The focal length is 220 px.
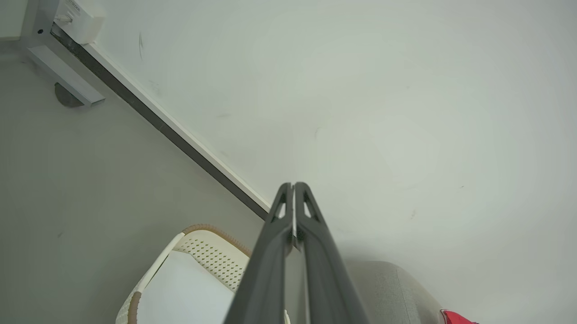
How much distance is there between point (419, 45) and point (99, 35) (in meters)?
0.785

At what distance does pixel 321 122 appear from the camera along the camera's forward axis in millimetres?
593

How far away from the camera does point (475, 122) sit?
534 mm

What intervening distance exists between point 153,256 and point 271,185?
378mm

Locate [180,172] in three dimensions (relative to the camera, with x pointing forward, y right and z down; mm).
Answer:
(651, -321, 4)

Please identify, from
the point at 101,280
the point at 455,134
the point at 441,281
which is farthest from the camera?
the point at 441,281

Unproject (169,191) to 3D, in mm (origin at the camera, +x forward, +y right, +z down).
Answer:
(592, -323, 54)

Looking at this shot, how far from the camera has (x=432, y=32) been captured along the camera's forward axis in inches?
17.85

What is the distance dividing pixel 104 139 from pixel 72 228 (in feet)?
0.769

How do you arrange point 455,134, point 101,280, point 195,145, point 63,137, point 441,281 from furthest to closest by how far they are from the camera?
point 441,281, point 195,145, point 455,134, point 63,137, point 101,280

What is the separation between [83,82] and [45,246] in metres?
0.361

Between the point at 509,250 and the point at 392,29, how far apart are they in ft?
2.787

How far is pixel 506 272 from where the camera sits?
78.7 cm

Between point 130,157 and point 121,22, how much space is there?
0.339 m

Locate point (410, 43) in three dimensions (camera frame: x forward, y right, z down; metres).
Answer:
(0.470, 0.266, -0.279)

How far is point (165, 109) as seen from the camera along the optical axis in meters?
0.633

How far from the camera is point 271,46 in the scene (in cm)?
51.2

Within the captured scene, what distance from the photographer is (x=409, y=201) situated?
2.258ft

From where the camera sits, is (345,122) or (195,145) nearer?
(345,122)

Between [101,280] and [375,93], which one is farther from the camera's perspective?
[375,93]

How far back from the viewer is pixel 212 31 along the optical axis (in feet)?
1.673

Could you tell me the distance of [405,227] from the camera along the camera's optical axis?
0.749 meters

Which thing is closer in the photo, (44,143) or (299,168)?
(44,143)
